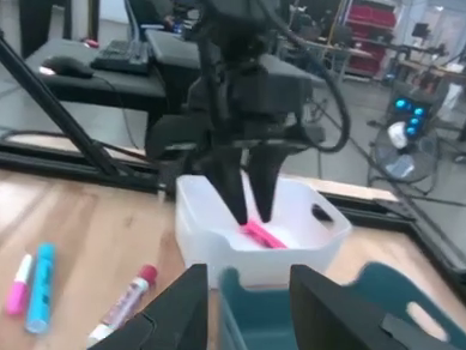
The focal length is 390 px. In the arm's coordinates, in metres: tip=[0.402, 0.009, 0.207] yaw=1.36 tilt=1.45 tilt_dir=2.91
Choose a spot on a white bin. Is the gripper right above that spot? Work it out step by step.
White bin: at (308, 237)
Spot straight below the gripper: below the picture
Gap right in the picture ≈ 0.162 m
Gap up in the picture ≈ 0.370 m
Picture right, in the arm's axes = (cos(yaw), sin(yaw)) = (cos(1.36), sin(1.36)) = (0.209, 0.978)
Picture up, in the arm's axes = (-sin(yaw), cos(yaw)) = (-0.978, 0.209)
Move = gap right × picture right + gap up × picture up = 0.162 × (0.209, 0.978) + 0.370 × (-0.978, 0.209) = (-0.328, 0.236) m
New position = tip + move = (0.402, 0.009) + (-0.328, 0.236) = (0.074, 0.245) m
Length of the move = √((-0.328)² + 0.236²) = 0.404 m
Lined up (within 0.02 m)? 0.404 ≥ 0.02, so no
